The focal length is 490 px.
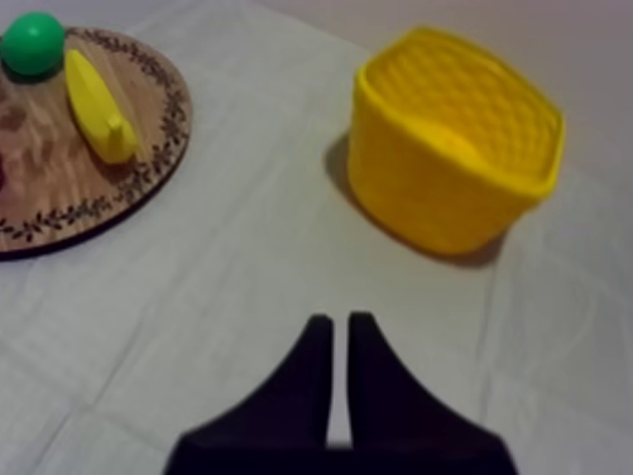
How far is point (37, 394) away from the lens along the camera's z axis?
0.802 ft

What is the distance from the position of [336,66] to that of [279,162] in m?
0.21

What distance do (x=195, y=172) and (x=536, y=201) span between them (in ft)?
0.89

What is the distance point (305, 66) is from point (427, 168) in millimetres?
274

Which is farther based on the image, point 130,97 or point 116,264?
point 130,97

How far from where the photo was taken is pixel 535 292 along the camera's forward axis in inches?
16.71

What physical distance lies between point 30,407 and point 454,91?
0.45 m

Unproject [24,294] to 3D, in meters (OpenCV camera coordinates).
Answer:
(-0.192, 0.037, 0.280)

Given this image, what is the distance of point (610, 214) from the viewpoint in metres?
0.56

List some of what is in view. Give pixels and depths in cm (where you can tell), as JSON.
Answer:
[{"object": "basket", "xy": [458, 140]}, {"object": "banana", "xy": [97, 108], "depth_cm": 34.2}]

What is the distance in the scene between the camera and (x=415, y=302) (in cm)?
37.6

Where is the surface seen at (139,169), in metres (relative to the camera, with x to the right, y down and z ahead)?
(-0.138, -0.052, 0.364)

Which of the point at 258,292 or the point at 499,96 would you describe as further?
the point at 499,96

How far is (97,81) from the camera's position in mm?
362

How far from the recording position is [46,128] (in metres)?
0.37

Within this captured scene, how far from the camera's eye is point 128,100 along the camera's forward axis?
16.40 inches

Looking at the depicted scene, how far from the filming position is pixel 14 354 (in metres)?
0.25

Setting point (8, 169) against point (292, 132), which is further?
point (292, 132)
